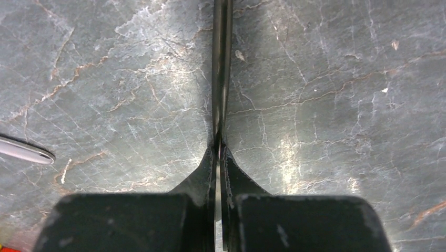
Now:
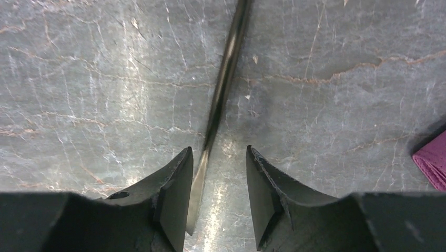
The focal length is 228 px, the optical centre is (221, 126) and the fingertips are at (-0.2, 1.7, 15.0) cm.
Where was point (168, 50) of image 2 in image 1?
[281, 71]
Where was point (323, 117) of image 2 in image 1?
out of view
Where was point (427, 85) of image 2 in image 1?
out of view
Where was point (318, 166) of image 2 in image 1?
out of view
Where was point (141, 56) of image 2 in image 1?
[252, 86]
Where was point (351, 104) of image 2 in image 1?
out of view
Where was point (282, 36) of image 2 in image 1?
[436, 3]
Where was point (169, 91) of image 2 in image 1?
[288, 111]
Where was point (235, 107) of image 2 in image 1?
[369, 105]
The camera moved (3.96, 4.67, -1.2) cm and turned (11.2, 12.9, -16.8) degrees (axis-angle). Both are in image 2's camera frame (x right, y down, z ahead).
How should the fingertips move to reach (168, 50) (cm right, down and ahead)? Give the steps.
In image 1: (281, 71)
Lens distortion: small
Corrected for the turn = (281, 71) rotated by (-11.2, -12.9, 16.8) degrees = (234, 128)
Disparity in y = 128 - 50 = 78 px
Pixels from centre = 128 - 126 = 2 px
Depth = (focal length · move down - pixels from centre · move ahead) / disparity = (228 · 4.67 - 2 · (-1.2)) / 78 = (1064.76 - (-2.4)) / 78 = 1067.16 / 78 = 13.7 cm
Right of the camera = (x - centre x) · depth / focal length = (168 - 221) · 13.7 / 228 = -3.2 cm
Down from the camera = (y - centre y) · depth / focal length = (50 - 126) · 13.7 / 228 = -4.6 cm
From the fingertips = (right, down, depth) - fingertips = (-3.2, -4.6, 13.7) - (-0.2, 1.7, 15.0) = (-3.0, -6.3, -1.3) cm
Would the fingertips close on that exact spot? no
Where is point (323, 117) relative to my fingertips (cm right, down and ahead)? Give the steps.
In image 1: out of view, so can't triangulate
Depth by eye ≈ 15.4 cm
Right of the camera = (x - centre x) · depth / focal length = (323 - 221) · 15.4 / 228 = 6.9 cm
Down from the camera = (y - centre y) · depth / focal length = (117 - 126) · 15.4 / 228 = -0.6 cm
From the fingertips = (right, down, depth) - fingertips = (6.9, -0.6, 15.4) - (-0.2, 1.7, 15.0) = (7.1, -2.3, 0.4) cm
Would the fingertips close on that exact spot? no
